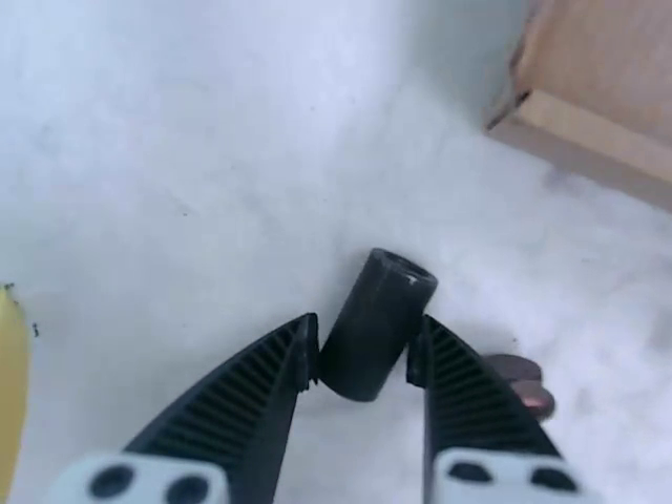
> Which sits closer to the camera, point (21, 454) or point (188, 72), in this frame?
Point (188, 72)
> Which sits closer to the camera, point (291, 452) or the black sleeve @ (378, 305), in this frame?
The black sleeve @ (378, 305)
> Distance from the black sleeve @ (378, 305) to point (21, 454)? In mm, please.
128 mm
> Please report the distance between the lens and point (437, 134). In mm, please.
119 mm
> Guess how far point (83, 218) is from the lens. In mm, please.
136 mm
